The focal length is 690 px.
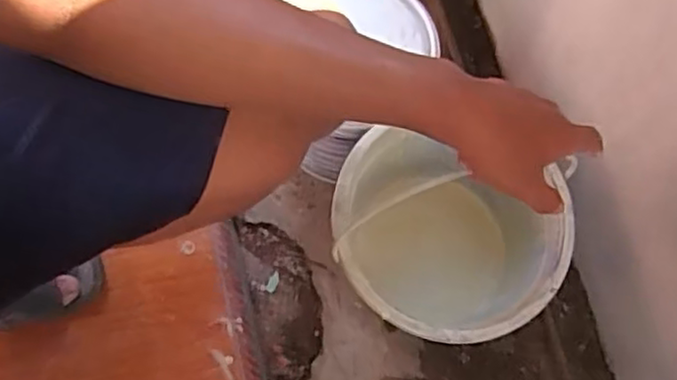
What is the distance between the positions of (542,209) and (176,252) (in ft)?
1.414

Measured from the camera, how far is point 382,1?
2.422 feet

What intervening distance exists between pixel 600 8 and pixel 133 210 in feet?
1.415

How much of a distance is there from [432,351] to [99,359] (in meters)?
0.366

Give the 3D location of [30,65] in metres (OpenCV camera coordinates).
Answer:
(-0.190, -0.077, 0.425)

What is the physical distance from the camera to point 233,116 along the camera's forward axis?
44.9cm

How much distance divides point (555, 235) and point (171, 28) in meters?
0.424

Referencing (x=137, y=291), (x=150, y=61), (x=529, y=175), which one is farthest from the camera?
(x=137, y=291)

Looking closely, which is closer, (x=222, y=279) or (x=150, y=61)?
(x=150, y=61)

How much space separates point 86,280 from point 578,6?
57.7cm

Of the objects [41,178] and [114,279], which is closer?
[41,178]

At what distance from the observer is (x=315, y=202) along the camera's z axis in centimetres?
85.2

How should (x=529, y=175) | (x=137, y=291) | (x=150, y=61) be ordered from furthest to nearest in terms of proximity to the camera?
1. (x=137, y=291)
2. (x=529, y=175)
3. (x=150, y=61)

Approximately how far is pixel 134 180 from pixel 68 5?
116 mm

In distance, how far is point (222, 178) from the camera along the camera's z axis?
46.8cm

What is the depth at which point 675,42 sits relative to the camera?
51.1 centimetres

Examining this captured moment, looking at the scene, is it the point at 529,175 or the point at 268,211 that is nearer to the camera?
the point at 529,175

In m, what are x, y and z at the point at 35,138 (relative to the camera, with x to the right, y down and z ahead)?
(-0.189, -0.032, 0.432)

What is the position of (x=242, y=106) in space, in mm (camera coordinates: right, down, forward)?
(-62, -54, 449)

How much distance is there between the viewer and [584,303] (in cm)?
78.8

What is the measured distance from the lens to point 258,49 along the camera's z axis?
1.378 feet

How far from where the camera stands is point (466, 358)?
786mm

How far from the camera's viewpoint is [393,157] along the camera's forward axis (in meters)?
0.746
